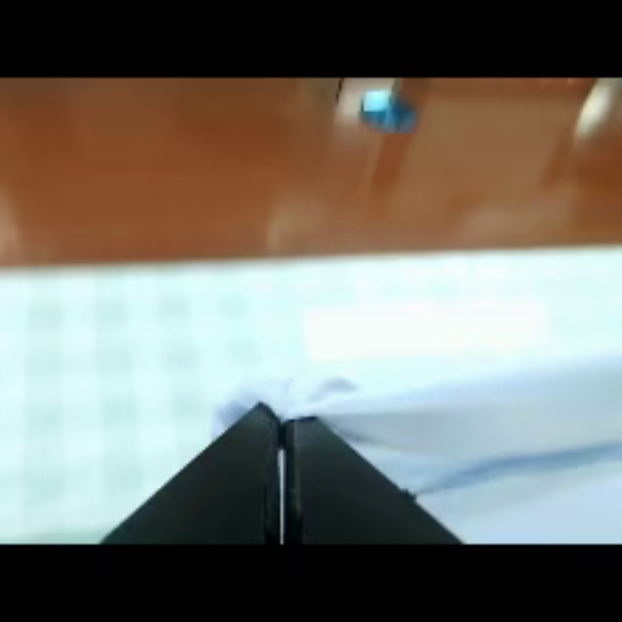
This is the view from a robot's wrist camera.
front-most of the surface at 29,406, the surface at 262,234:
The surface at 29,406.
dist the surface at 115,273 to the surface at 337,151:
0.459 meters.
the surface at 467,190 / the surface at 109,123 distance:
0.597 meters.
nearer item, the surface at 115,273 vs the surface at 337,151:
The surface at 115,273.
viewer distance to the surface at 109,123:
1.083 meters.
depth at the surface at 531,173:
1.164 meters.
the surface at 467,190 depth:
1.104 meters.
the surface at 29,406–the surface at 262,234 distance:
0.404 meters.
